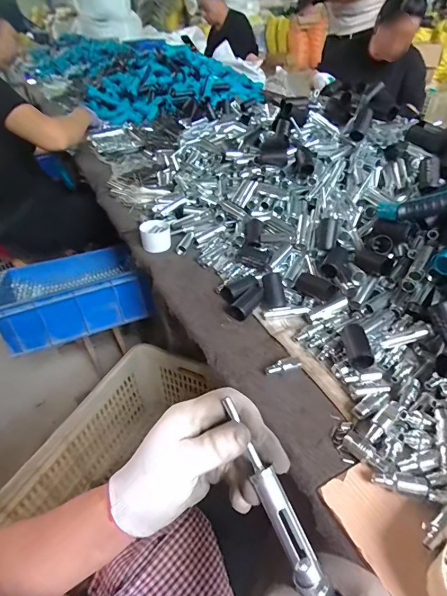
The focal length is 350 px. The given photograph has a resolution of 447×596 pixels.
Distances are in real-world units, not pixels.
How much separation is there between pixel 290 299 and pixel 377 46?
1.680 meters

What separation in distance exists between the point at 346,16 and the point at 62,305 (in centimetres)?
247.0

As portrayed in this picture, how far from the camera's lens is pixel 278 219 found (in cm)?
75.5

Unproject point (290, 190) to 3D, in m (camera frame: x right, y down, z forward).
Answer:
(0.149, -0.240, 0.780)

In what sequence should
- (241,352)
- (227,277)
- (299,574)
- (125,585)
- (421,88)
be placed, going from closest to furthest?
(299,574) < (125,585) < (241,352) < (227,277) < (421,88)

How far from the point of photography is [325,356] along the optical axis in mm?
526

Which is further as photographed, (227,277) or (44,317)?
(44,317)

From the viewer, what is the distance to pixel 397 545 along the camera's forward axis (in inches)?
13.41

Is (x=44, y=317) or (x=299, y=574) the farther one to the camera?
(x=44, y=317)

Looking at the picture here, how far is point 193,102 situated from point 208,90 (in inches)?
8.64

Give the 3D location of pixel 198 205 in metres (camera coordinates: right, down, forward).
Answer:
(-0.062, -0.231, 0.873)

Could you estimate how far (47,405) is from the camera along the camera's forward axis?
1.172 m

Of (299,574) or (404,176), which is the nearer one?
(299,574)

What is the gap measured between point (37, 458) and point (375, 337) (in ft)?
2.332

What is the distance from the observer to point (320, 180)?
0.766 m

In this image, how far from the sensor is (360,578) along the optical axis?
0.793 feet

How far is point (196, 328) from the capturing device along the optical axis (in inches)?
23.77

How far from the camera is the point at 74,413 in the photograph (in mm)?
819

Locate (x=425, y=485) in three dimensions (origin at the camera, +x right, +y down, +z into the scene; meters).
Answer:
(0.211, 0.196, 0.365)

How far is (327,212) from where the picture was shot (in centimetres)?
70.8

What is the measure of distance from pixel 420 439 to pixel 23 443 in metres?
1.199

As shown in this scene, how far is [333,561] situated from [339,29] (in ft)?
9.297

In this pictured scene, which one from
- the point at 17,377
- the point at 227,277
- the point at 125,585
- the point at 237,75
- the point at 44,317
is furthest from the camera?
the point at 237,75
